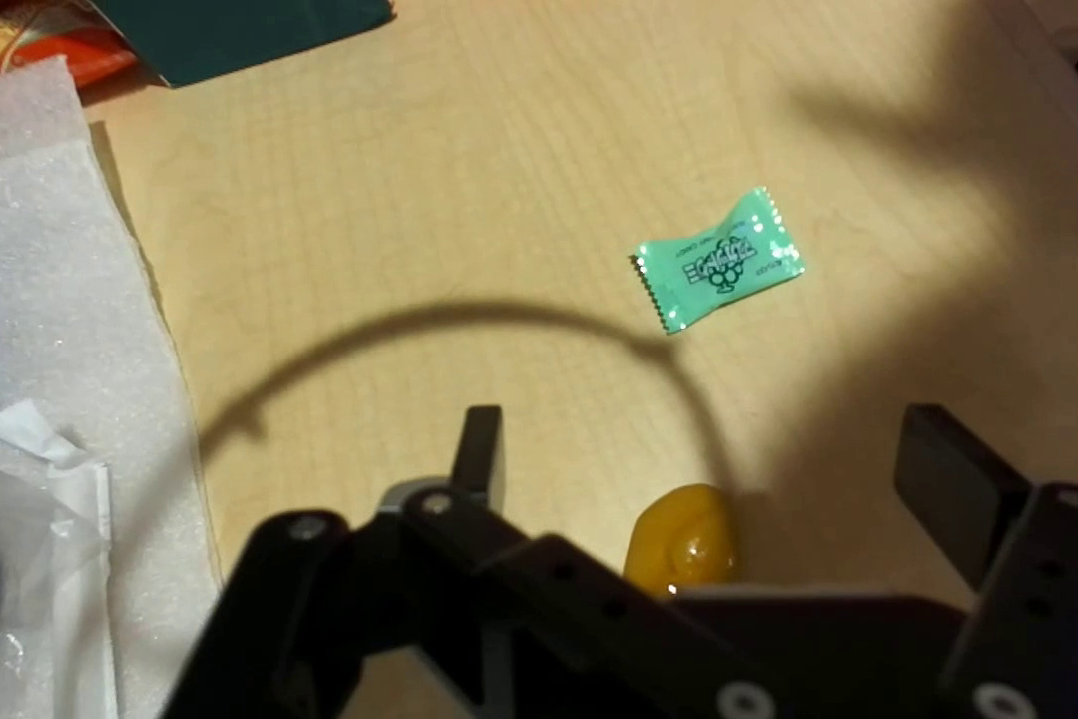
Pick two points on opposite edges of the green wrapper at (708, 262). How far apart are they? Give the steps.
Physical size ≈ 5.7 cm
Edges: (649, 291), (784, 227)
Apparent size = √((784 - 649)² + (291 - 227)²) = 149 px
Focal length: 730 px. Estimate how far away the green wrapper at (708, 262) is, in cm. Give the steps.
Distance from the camera = focal length × physical size / apparent size = 730 × 5.7 / 149 = 27.9 cm
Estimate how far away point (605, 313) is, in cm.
28.2
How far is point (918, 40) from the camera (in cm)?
31.1
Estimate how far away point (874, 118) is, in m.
0.300
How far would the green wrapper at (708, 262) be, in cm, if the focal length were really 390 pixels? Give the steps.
Distance from the camera = focal length × physical size / apparent size = 390 × 5.7 / 149 = 14.9 cm
